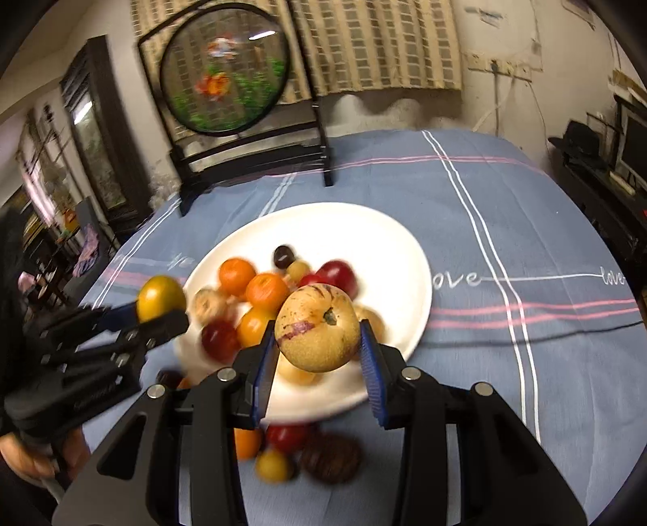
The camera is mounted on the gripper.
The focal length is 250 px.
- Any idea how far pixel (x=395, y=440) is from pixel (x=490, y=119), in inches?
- 45.9 in
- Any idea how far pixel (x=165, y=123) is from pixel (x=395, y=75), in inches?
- 32.4 in
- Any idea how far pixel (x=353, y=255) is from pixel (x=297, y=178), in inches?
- 10.8 in
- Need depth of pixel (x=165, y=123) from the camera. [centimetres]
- 41.6 cm
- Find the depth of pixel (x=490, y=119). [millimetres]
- 738 mm
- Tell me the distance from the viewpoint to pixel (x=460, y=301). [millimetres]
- 199 mm
